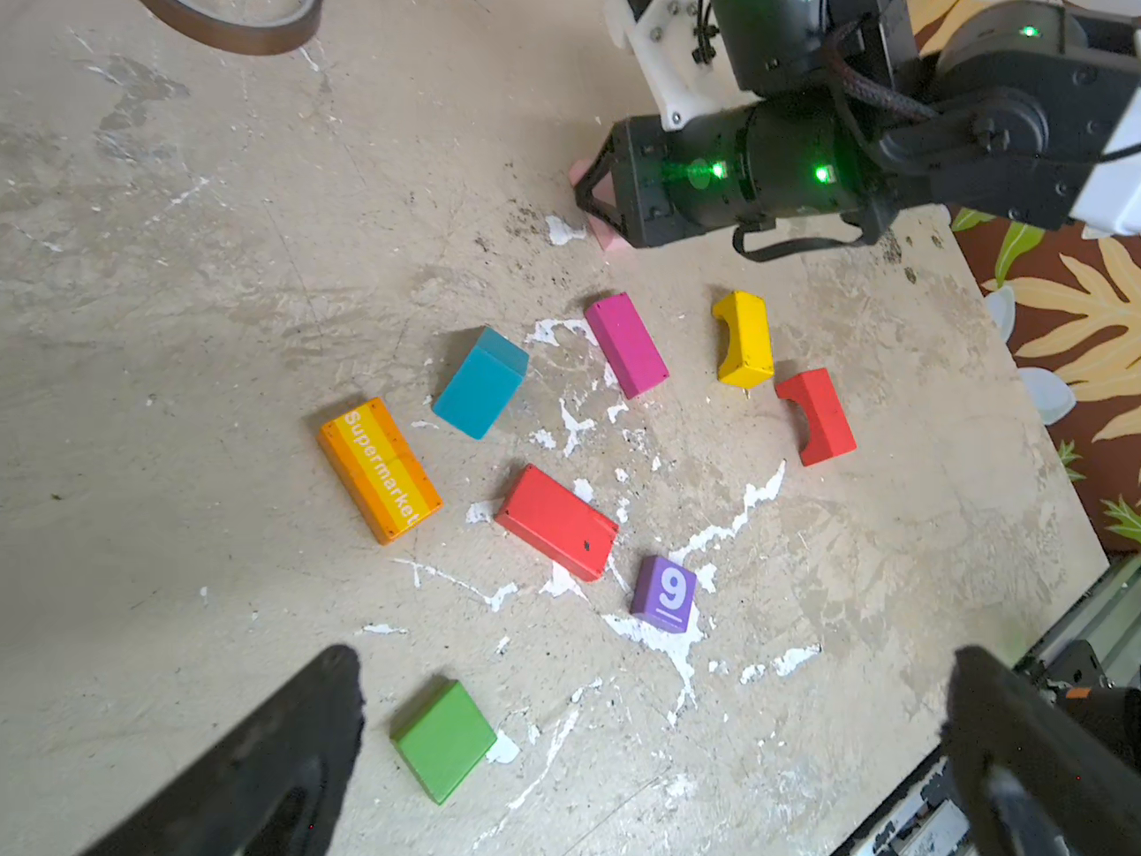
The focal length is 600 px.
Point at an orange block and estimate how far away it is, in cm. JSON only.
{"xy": [372, 458], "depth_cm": 26.9}
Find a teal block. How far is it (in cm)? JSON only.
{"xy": [484, 384], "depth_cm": 30.7}
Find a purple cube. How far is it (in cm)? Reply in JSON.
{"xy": [667, 583], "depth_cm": 32.7}
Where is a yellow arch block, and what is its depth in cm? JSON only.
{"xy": [749, 366], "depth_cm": 40.5}
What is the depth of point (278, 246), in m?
0.30
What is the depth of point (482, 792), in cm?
25.7
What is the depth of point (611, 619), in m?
0.32
